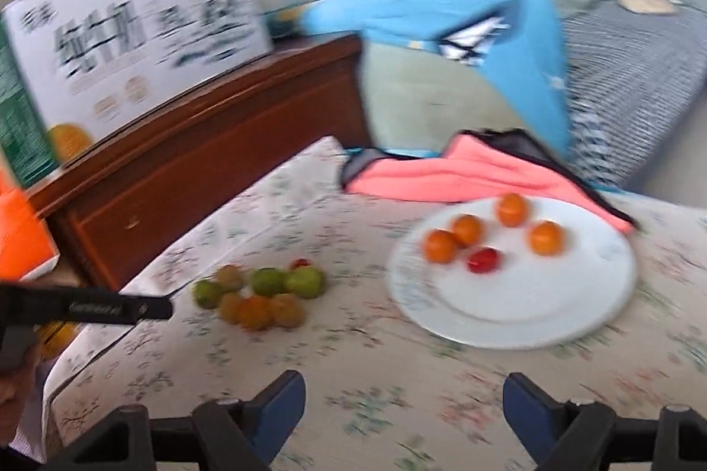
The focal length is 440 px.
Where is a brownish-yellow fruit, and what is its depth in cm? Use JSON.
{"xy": [288, 312], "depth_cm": 35.9}
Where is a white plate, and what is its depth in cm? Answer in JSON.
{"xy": [537, 301], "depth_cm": 33.6}
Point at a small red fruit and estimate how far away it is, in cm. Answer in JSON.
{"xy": [485, 261], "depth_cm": 36.3}
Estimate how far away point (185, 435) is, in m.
0.08
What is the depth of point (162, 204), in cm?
46.6
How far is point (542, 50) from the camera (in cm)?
43.4
